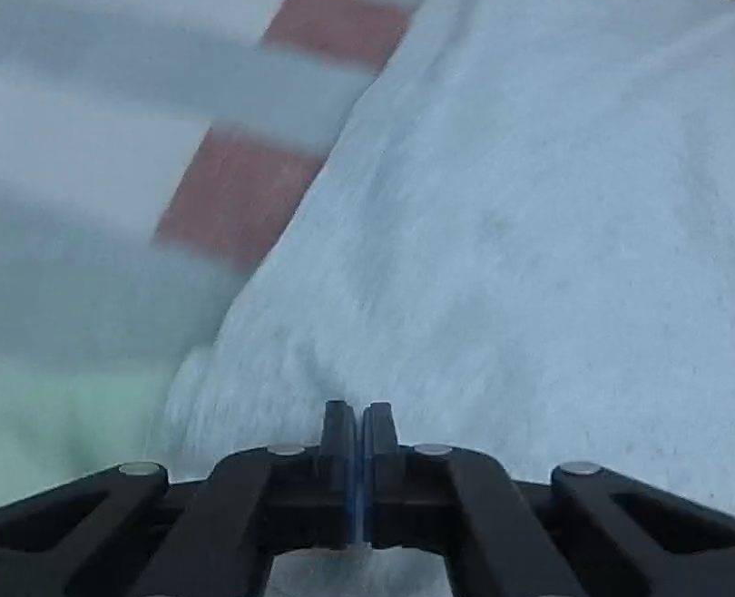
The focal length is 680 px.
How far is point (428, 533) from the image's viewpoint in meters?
0.10

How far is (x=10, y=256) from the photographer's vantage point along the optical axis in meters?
0.23

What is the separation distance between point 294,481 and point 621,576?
0.184 ft

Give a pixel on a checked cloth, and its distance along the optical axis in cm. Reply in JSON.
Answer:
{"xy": [0, 45], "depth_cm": 28.9}

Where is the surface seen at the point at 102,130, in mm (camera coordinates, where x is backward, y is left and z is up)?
(-279, 117, 75)

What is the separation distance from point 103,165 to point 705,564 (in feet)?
0.87

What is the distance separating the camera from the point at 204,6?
0.34 m

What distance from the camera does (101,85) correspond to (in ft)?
0.96

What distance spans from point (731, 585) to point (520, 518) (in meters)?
0.03

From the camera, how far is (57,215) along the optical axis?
249 mm

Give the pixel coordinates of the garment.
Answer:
[572,172]

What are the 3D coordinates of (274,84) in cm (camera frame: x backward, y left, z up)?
(-31.4, 4.5, 10.3)

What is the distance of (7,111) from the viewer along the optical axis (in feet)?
0.88

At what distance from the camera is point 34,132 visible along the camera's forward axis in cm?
26.8

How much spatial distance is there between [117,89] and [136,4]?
0.07 metres

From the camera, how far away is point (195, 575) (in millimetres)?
70
